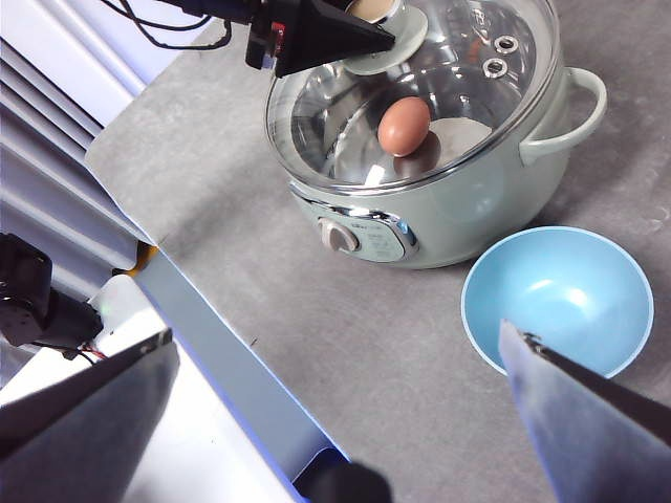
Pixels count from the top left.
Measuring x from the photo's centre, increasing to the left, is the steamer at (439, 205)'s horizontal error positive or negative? negative
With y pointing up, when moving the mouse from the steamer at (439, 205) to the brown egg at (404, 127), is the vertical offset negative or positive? positive
